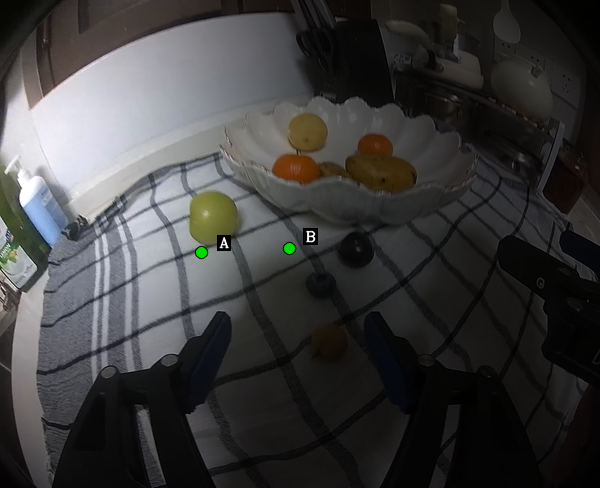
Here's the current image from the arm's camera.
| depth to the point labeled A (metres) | 0.203 |
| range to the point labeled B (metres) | 0.199 |
